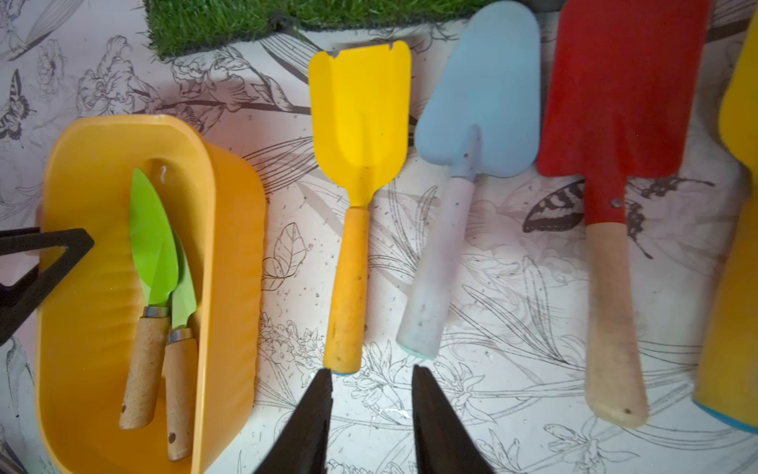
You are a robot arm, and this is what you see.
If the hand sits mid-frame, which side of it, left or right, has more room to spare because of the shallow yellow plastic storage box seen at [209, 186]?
right

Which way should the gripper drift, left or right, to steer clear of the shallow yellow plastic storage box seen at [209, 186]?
right

